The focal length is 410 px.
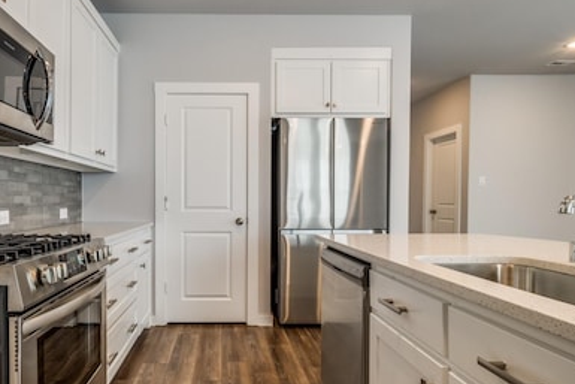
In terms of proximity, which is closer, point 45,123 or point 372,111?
point 45,123

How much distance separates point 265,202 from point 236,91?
0.98 metres

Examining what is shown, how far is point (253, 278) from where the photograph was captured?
3.46 metres

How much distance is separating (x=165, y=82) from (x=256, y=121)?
85cm

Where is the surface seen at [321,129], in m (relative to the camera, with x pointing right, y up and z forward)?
(0.25, 0.51, 3.44)

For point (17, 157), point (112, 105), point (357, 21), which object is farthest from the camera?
point (357, 21)

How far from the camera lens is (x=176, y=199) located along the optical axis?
3.40m

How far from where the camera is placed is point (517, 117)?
588 cm

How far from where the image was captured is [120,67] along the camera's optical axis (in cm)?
338

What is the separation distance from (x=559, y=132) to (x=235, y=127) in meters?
4.60

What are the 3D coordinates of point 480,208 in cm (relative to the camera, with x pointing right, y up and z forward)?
(245, -23, 579)

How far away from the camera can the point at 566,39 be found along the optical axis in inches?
183

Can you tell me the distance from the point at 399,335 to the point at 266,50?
112 inches

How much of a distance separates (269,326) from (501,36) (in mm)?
3625

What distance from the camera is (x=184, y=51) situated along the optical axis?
11.4 feet

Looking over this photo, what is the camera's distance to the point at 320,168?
3425 millimetres

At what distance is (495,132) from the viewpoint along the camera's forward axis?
584 cm

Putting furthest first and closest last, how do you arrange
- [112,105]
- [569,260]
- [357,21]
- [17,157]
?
[357,21] → [112,105] → [17,157] → [569,260]

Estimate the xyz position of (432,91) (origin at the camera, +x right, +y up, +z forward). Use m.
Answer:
(2.17, 1.54, 6.80)

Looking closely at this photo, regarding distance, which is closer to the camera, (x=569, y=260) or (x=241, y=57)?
(x=569, y=260)

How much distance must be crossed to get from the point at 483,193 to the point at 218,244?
391 centimetres

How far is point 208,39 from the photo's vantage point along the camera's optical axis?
351cm

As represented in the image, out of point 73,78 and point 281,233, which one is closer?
point 73,78
